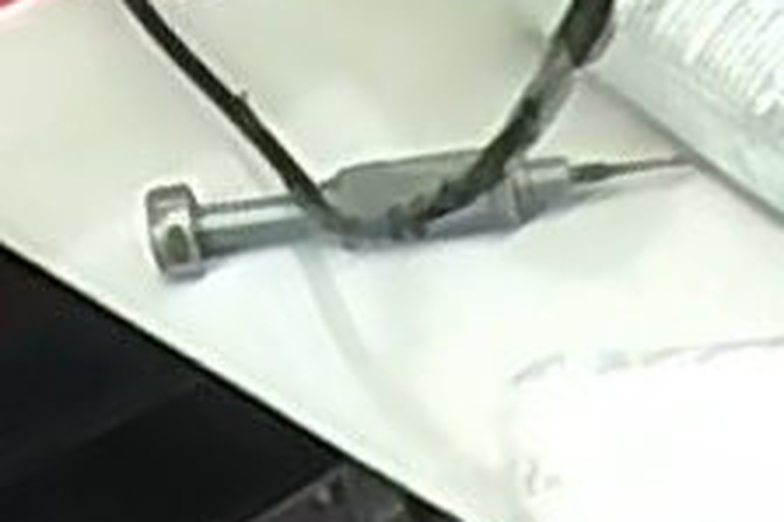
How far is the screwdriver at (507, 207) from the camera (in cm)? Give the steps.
Opposite edges: (146, 228), (688, 165)
Actual span across the view: about 11.1 cm
Span in pixels = sqrt((688 - 146)^2 + (228 - 165)^2) = 546 px
Focal length: about 2180 px
Depth = focal length * actual span / span in pixels = 2180 * 11.1 / 546 = 44.3 cm
